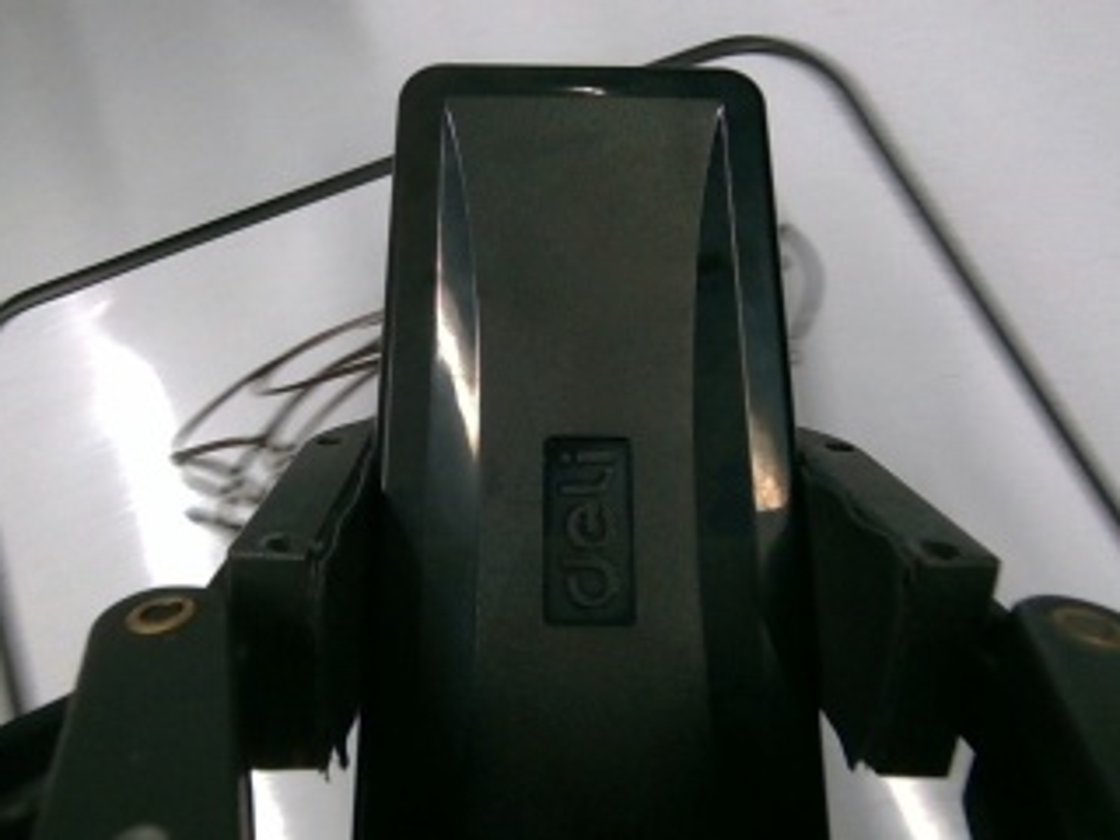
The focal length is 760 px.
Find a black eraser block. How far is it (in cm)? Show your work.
Location: (579, 474)
Endpoints: (379, 451), (789, 451)
Apparent size = 789 − 379 = 410 px
Physical size ≈ 4.3 cm
Depth = focal length × physical size / apparent size = 760 × 4.3 / 410 = 8.0 cm
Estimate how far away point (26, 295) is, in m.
0.13
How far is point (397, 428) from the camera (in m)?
0.08
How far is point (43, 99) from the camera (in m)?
0.14
